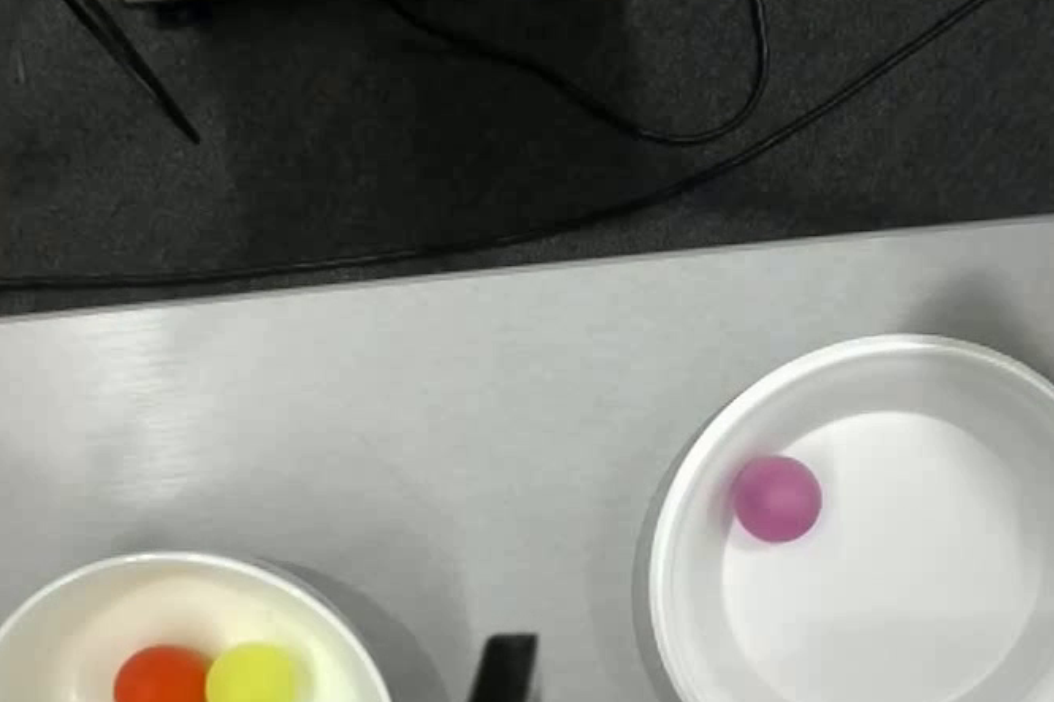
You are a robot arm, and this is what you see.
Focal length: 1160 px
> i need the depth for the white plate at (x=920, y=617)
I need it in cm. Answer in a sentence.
The depth at the white plate at (x=920, y=617) is 56.6 centimetres.
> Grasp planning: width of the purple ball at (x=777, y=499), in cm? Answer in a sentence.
Edge to edge, the purple ball at (x=777, y=499) spans 4.2 centimetres.
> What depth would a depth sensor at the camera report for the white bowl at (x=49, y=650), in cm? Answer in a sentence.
The white bowl at (x=49, y=650) lies at roughly 50.1 centimetres from the camera.
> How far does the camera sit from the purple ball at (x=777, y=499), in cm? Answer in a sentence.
From the viewpoint of this photo, the purple ball at (x=777, y=499) is 51.4 centimetres away.
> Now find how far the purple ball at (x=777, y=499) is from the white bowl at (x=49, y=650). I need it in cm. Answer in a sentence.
The white bowl at (x=49, y=650) and the purple ball at (x=777, y=499) are 32.2 centimetres apart.
